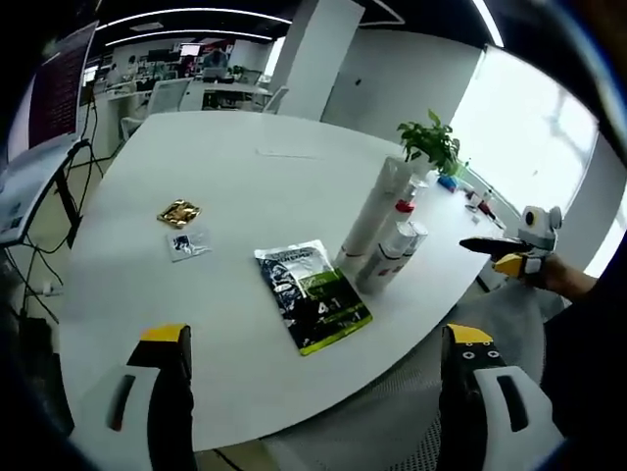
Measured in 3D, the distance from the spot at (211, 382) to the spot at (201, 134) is 69.8 cm.
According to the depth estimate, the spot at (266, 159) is 53.9 cm from the camera.
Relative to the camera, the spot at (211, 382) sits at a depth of 15.1 cm.
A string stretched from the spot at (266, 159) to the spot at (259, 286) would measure 39.8 cm.
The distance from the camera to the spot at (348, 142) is 96.1 cm.
